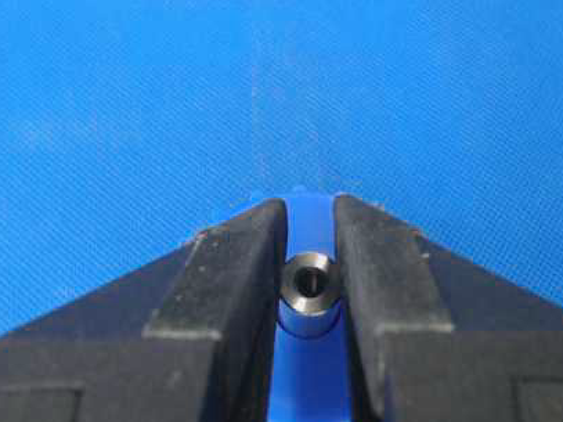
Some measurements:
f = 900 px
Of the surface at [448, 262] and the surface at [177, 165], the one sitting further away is the surface at [177, 165].
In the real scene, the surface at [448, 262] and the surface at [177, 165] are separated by thirteen centimetres, point to point.
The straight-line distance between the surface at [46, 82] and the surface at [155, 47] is three centimetres.
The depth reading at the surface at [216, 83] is twenty-five centimetres.
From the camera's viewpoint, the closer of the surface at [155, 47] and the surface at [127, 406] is the surface at [127, 406].
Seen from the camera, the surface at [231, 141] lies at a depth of twenty-four centimetres.
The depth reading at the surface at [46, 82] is twenty-four centimetres.
